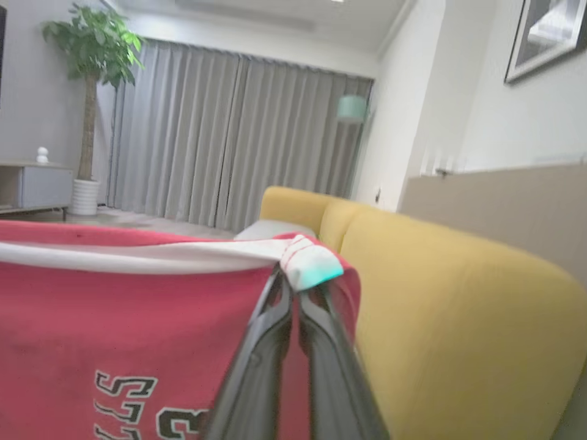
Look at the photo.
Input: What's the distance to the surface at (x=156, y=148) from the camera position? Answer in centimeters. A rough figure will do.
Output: Approximately 364 cm
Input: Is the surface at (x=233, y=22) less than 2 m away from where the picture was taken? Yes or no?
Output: No
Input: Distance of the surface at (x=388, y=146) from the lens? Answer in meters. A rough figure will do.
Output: Approximately 2.26 m
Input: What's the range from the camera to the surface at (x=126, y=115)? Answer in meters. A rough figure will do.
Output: Approximately 3.61 m
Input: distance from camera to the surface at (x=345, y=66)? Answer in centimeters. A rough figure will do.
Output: Approximately 344 cm
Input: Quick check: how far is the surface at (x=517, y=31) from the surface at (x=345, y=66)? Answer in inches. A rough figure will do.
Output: Approximately 90 in
